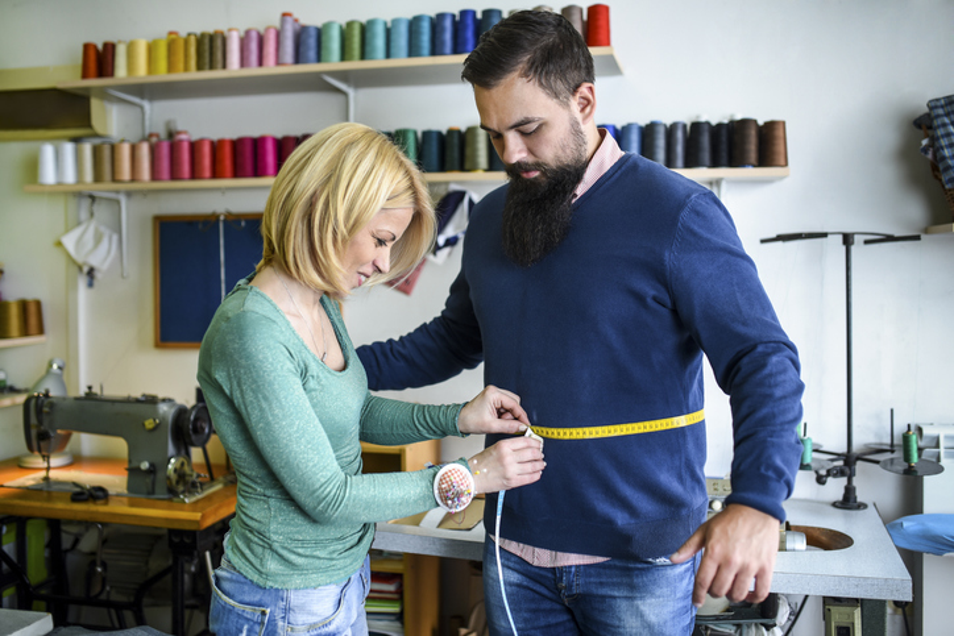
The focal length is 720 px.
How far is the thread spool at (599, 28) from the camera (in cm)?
270.1
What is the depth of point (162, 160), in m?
3.17
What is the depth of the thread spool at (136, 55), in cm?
316.6
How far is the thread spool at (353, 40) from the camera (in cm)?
294.7
